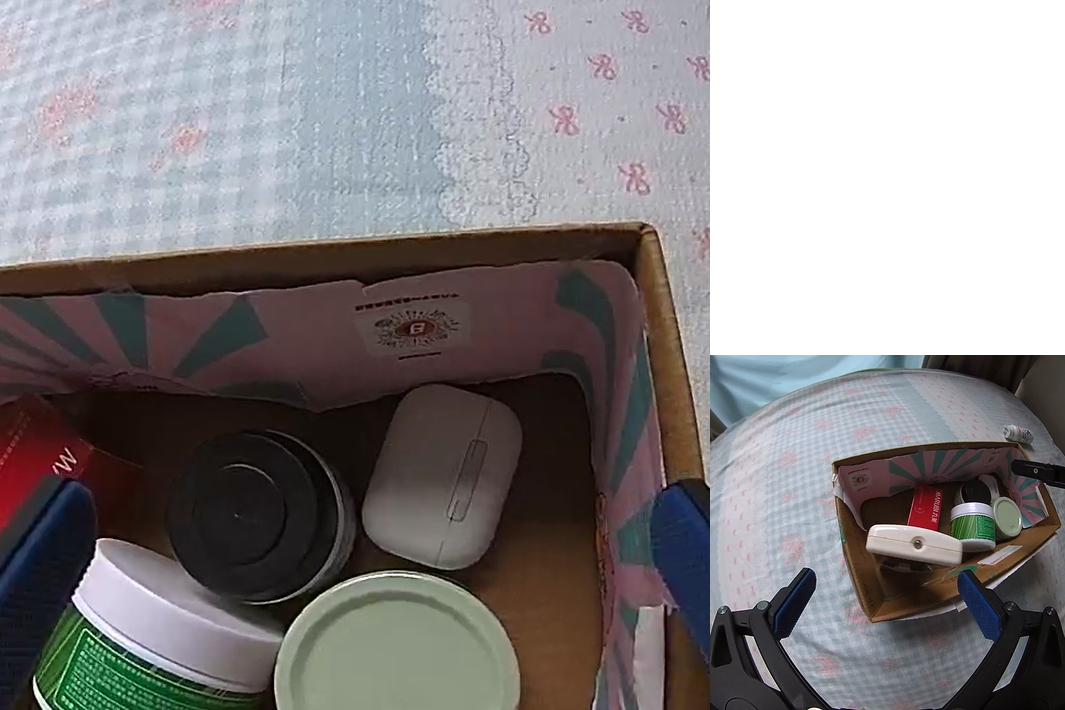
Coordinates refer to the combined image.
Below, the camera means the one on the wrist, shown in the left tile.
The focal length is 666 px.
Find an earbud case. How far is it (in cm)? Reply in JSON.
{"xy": [441, 488], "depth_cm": 20.5}
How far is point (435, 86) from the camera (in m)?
0.289
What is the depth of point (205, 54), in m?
0.325
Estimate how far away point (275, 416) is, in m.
0.232
